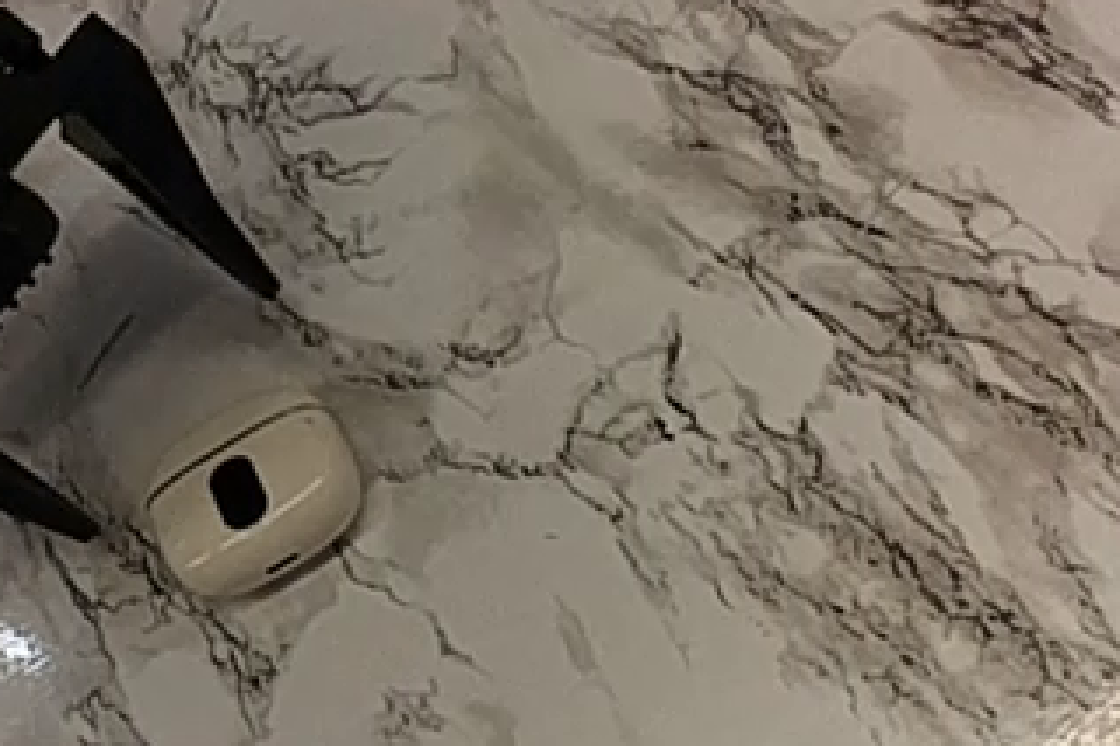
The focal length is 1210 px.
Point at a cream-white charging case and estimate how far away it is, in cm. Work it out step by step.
Pixel: (253, 495)
Edge pixels: (158, 546), (345, 444)
Apparent size = √((345 - 158)² + (546 - 444)²) = 213 px
Physical size ≈ 5.3 cm
Depth = focal length · physical size / apparent size = 1210 · 5.3 / 213 = 30.1 cm
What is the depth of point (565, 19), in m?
0.36
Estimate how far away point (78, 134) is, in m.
0.29
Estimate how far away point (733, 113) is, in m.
0.32
